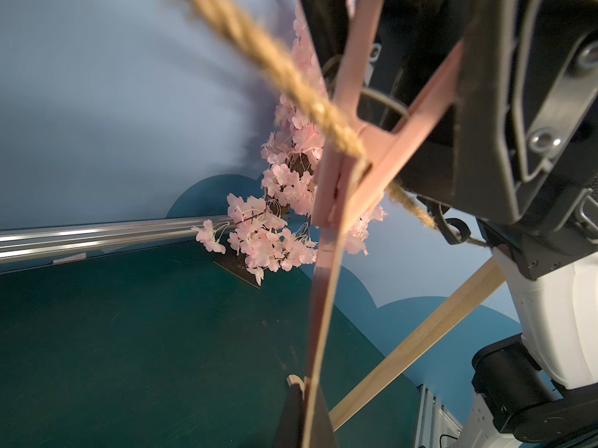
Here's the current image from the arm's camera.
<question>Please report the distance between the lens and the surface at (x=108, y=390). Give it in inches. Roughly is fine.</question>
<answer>14 inches.</answer>
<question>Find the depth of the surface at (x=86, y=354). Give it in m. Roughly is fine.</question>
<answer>0.36 meters.</answer>
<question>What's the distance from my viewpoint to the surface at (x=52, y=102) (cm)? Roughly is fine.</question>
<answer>32 centimeters.</answer>
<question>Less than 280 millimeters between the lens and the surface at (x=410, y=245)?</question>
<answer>No.</answer>
